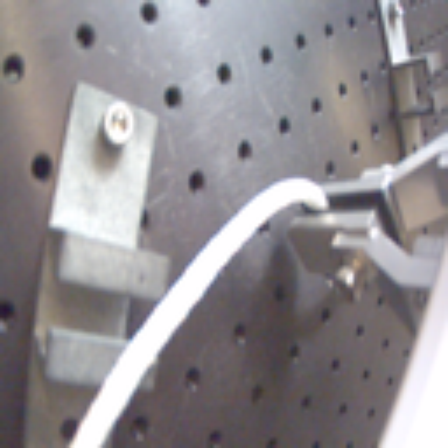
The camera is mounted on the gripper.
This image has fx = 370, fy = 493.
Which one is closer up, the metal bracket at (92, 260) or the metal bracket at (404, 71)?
The metal bracket at (92, 260)
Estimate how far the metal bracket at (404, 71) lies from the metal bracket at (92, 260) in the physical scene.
0.215 m
